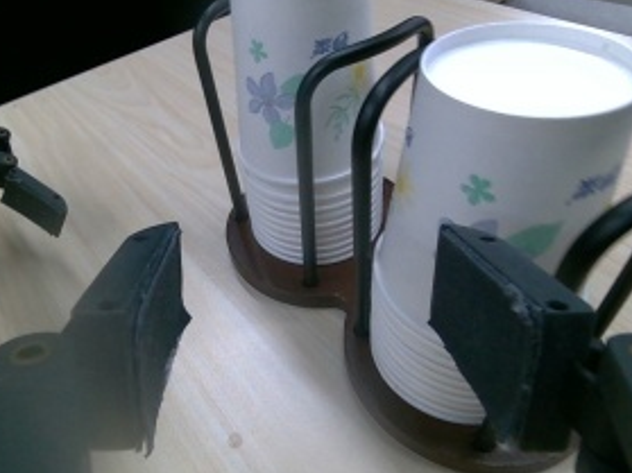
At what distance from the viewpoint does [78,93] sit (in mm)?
437

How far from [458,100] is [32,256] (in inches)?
10.76

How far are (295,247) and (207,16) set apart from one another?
0.380ft

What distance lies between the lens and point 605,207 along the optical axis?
134 millimetres

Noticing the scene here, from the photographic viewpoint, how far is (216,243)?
0.289 m

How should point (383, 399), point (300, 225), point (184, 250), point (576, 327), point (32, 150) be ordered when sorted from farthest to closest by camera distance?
point (32, 150) > point (184, 250) > point (300, 225) > point (383, 399) > point (576, 327)

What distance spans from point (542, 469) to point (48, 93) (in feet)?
1.561

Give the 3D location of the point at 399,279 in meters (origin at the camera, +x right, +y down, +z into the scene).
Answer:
(0.027, 0.014, 0.168)

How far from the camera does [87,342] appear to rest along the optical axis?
0.066m

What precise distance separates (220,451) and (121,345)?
0.156 metres

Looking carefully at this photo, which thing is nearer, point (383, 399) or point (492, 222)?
point (492, 222)

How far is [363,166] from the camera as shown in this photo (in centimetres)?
15.5

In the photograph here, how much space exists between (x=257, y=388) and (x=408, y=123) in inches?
5.43

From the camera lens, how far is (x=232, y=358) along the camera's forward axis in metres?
0.233

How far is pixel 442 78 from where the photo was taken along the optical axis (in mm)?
127

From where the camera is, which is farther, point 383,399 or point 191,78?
point 191,78

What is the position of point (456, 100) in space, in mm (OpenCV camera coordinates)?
(33, -32, 119)

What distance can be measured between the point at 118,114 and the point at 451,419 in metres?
0.351

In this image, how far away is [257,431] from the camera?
0.682 ft

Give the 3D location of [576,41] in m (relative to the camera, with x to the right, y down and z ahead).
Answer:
(0.067, -0.050, 0.133)

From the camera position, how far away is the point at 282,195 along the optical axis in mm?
226

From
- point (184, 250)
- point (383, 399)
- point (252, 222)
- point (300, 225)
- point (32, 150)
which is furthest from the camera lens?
point (32, 150)
